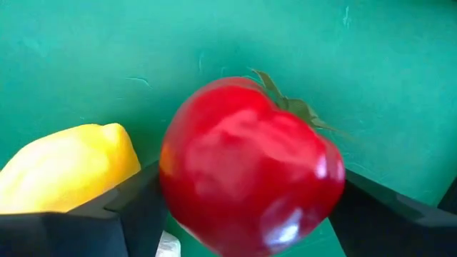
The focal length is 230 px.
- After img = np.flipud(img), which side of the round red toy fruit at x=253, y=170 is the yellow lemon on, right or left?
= left
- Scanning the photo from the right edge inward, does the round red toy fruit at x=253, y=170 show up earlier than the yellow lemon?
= yes
